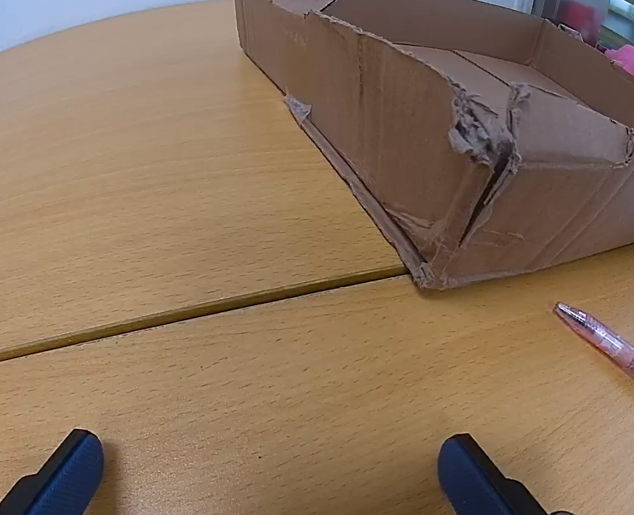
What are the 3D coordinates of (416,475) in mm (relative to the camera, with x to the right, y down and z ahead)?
(32, 64, 104)

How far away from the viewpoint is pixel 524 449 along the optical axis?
0.112 meters

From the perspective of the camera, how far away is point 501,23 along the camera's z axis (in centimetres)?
42.7

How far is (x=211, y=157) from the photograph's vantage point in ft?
0.685

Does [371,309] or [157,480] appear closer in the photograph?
[157,480]

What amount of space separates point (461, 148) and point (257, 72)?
261 mm

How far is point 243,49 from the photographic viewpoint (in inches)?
13.75

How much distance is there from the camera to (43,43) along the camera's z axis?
0.508 meters

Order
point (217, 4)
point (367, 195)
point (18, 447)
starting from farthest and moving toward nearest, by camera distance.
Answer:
1. point (217, 4)
2. point (367, 195)
3. point (18, 447)

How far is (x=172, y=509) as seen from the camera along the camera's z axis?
0.089 m

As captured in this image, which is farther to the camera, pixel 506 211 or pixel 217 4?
pixel 217 4

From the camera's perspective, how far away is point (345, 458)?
107 millimetres

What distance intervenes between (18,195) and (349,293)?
0.620 ft

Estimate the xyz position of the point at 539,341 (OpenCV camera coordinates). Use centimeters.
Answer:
(9.3, 3.1, 14.5)

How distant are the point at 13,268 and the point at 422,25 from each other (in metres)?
0.466

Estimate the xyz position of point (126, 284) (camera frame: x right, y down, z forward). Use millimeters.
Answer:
(-73, 9, 142)

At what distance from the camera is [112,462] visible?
96 millimetres

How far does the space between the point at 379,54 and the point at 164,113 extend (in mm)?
169

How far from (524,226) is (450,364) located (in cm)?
5.6

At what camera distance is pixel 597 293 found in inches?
6.72

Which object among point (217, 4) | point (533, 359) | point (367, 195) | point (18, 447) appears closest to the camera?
point (18, 447)

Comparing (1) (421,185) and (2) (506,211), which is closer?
(2) (506,211)

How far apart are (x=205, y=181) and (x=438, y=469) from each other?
16.3 cm
